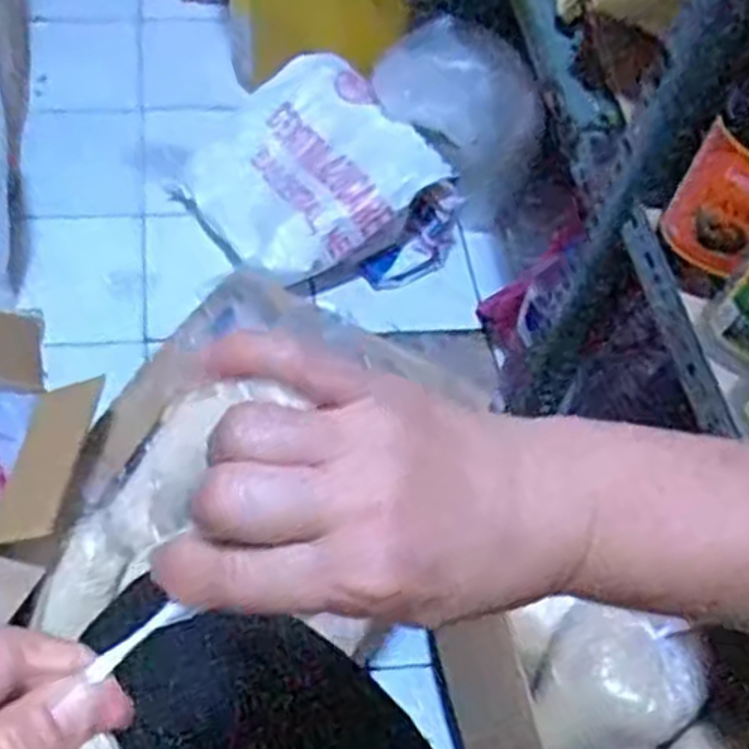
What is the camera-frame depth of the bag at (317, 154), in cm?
118.0
